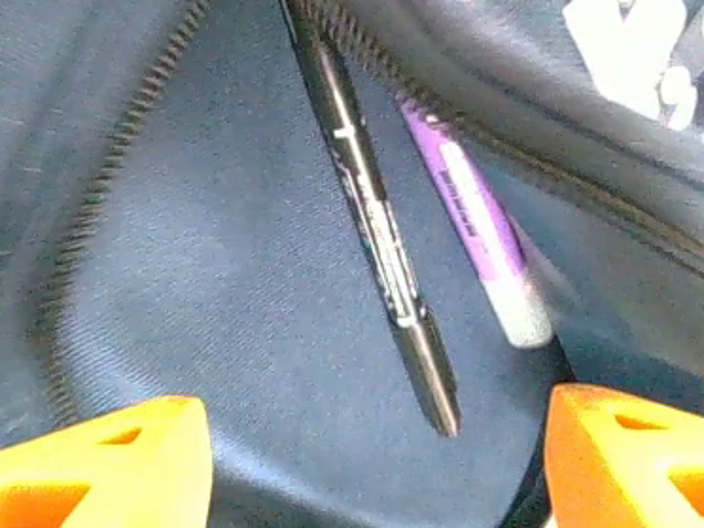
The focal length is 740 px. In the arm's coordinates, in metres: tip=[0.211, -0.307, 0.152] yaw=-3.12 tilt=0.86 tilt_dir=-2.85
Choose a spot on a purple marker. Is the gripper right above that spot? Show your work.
Purple marker: pixel (466, 212)
Where the gripper would land: (89, 271)
Gap right in the image ≈ 0.099 m
Gap up in the image ≈ -0.008 m (measured in the arm's xy plane; from this camera angle, the point appears above the landing spot)
Image right, in the arm's axes = (cos(yaw), sin(yaw)) = (cos(-3.12), sin(-3.12)) = (-1.000, -0.022)
Image up, in the arm's axes = (-sin(yaw), cos(yaw)) = (0.022, -1.000)
Move = gap right × image right + gap up × image up = 0.099 × (-1.000, -0.022) + (-0.008) × (0.022, -1.000) = (-0.099, 0.006) m
Goal = tip + move = (0.211, -0.307) + (-0.099, 0.006) = (0.112, -0.301) m
Distance to move = √((-0.099)² + 0.006²) = 0.099 m
Lined up (within 0.02 m)? 0.099 ≥ 0.02, so no
